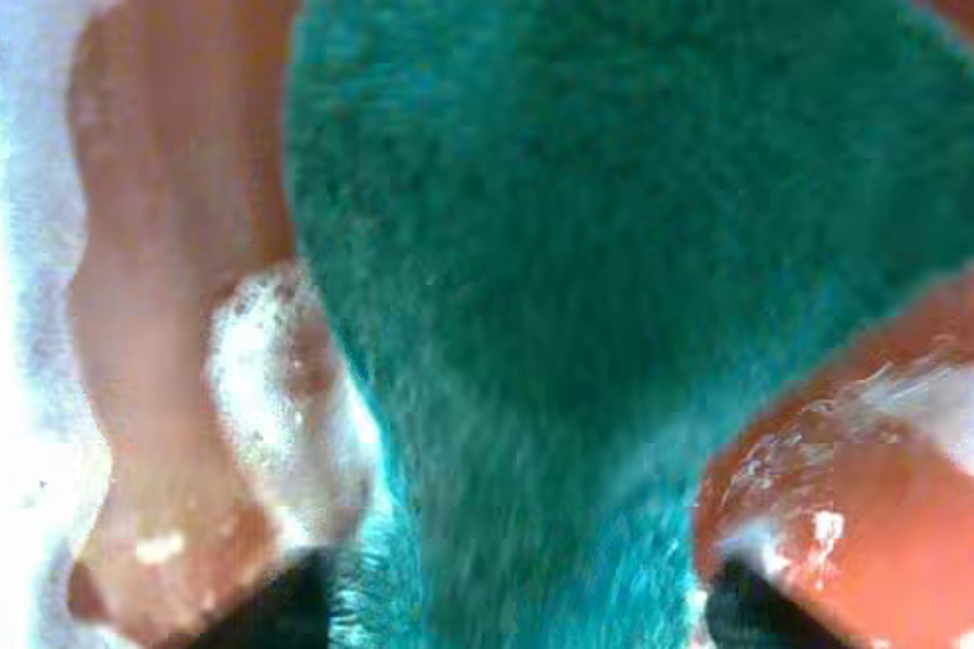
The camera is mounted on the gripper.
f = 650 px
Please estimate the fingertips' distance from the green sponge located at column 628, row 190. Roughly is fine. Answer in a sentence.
From the fingertips, the distance to the green sponge located at column 628, row 190 comes to 6 centimeters.
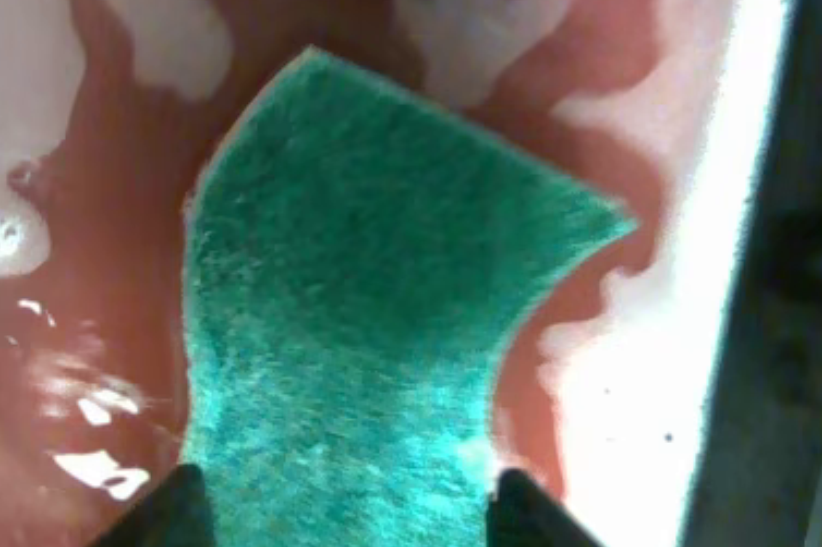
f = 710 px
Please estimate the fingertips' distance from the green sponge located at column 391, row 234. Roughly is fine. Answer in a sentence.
From the fingertips, the distance to the green sponge located at column 391, row 234 comes to 5 centimeters.
